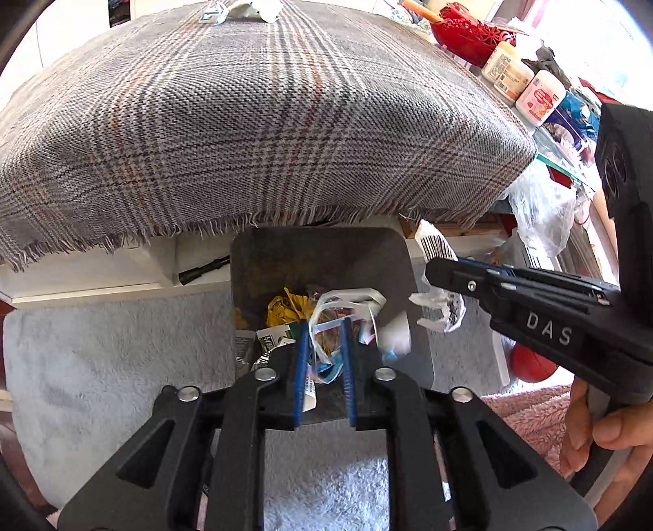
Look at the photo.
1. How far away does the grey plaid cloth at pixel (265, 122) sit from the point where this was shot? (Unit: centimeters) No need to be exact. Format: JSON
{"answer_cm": 13}
